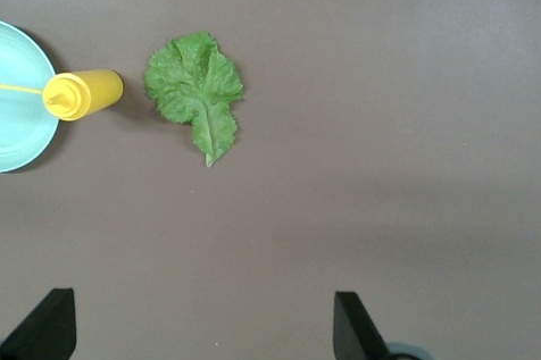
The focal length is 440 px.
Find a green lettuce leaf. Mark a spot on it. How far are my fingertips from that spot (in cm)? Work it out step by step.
Where the fingertips would meet: pixel (209, 301), depth ≈ 16.4 cm
Green lettuce leaf: pixel (194, 90), depth ≈ 56.2 cm
Ahead = object depth - fingertip depth = 56.2 - 16.4 = 39.8 cm
Right of the fingertips ≈ -4.4 cm
Down from the fingertips ≈ -12.5 cm
Straight-line distance = √(ahead² + right² + down²) = √(39.8² + (-4.4)² + (-12.5)²) = 41.9 cm
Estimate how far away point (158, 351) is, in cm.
64.7
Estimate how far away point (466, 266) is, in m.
0.61
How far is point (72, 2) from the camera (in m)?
0.56
